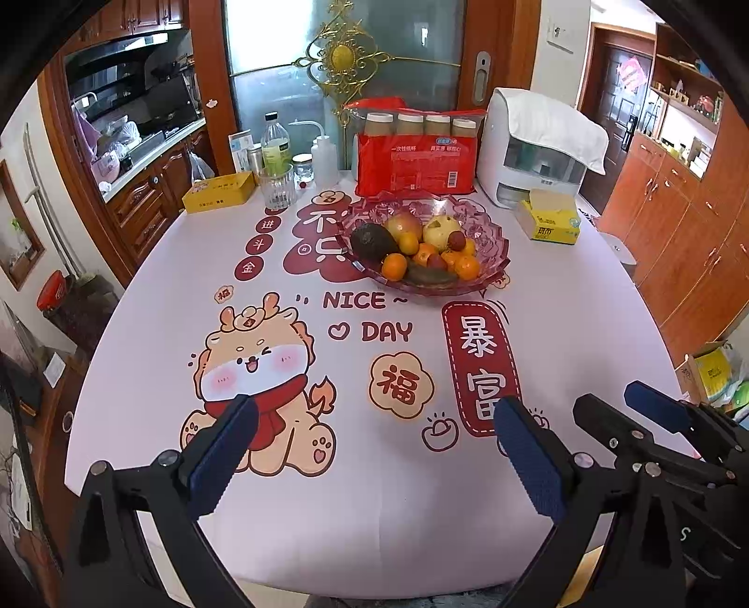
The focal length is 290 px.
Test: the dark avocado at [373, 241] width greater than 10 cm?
no

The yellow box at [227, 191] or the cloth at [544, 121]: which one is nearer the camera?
the cloth

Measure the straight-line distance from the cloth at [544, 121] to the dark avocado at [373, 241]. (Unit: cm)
46.8 cm

